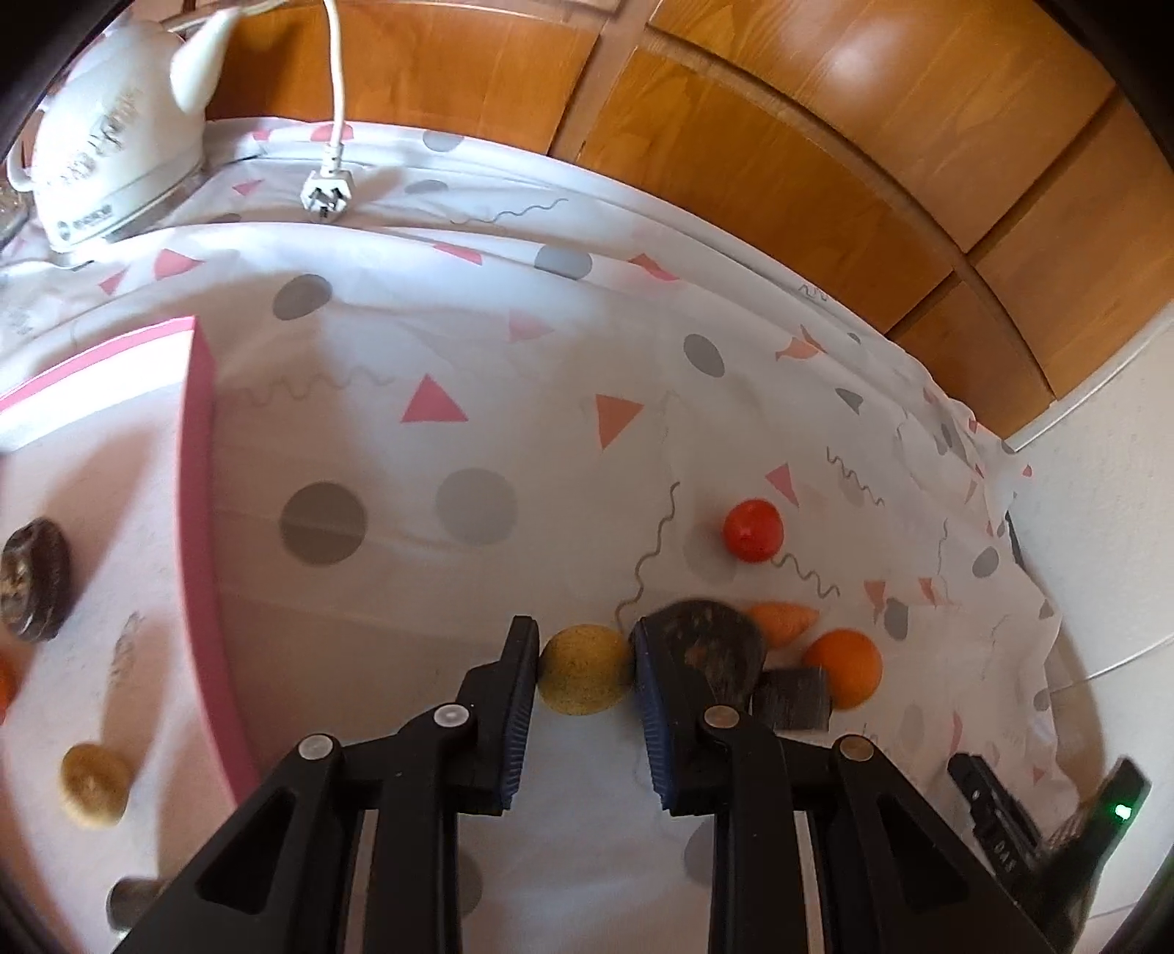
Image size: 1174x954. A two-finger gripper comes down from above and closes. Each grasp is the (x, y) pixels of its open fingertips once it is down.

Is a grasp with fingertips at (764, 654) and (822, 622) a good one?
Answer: No

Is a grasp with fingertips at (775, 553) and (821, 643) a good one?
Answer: No

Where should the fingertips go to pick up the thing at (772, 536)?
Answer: [[720, 489], [773, 583]]

